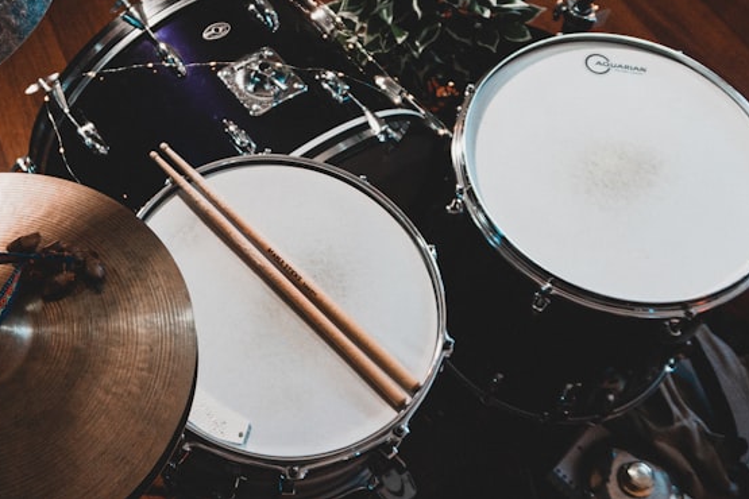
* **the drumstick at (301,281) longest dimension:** 39 cm
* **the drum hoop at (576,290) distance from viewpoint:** 121 cm
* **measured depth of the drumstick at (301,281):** 115 cm
